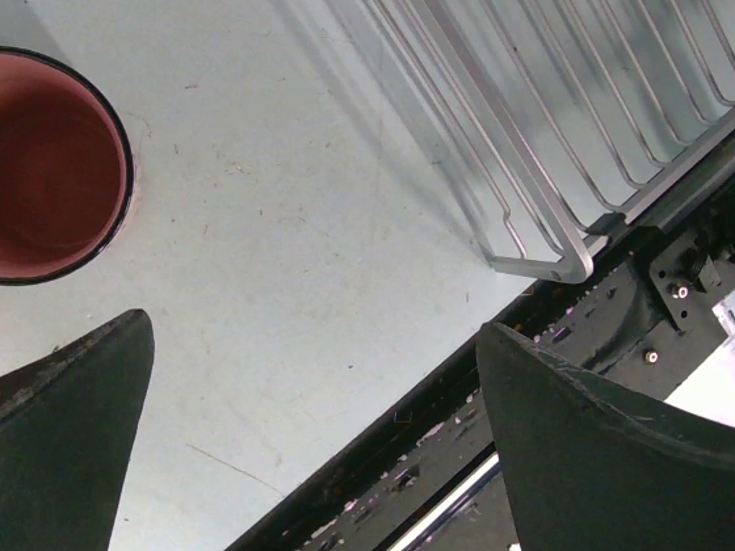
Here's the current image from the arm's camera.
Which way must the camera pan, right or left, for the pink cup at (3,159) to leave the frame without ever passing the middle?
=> right
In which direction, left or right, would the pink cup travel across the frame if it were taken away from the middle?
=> left
